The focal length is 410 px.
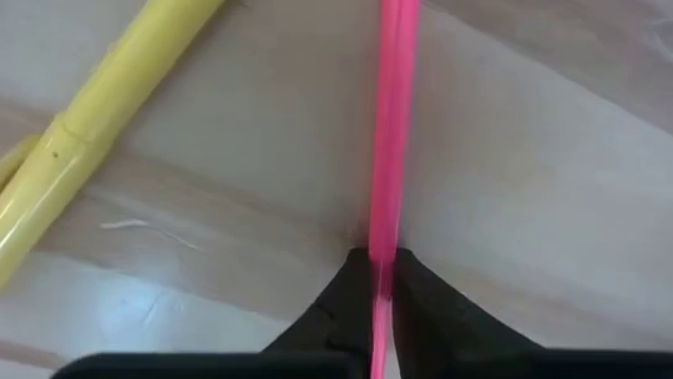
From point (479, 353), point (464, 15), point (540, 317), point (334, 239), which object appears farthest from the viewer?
point (540, 317)

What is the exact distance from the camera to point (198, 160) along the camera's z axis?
0.301 ft

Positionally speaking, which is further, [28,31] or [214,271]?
[214,271]

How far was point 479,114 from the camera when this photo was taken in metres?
0.092

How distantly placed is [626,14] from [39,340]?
169 millimetres

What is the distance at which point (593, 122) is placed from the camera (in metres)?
0.095

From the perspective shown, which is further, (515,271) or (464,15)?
(515,271)

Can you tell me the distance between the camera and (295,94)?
0.283 ft

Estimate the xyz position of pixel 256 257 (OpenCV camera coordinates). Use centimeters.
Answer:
(-2.1, 1.8, 10.6)

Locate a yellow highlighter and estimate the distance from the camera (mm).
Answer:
(101, 97), 81 mm

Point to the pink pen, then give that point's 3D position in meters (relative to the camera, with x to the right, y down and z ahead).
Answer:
(389,160), at (0.012, -0.007, 0.093)

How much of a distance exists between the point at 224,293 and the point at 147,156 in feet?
0.142

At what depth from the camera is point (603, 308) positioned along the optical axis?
12.6 cm

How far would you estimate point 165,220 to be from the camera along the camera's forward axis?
0.099 m

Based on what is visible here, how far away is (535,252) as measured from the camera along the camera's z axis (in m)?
0.112

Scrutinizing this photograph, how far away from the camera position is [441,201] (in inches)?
4.01

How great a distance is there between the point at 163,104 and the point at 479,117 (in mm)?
69

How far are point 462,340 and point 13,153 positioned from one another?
3.89 inches

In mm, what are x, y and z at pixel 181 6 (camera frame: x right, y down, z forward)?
(-29, -33, 75)
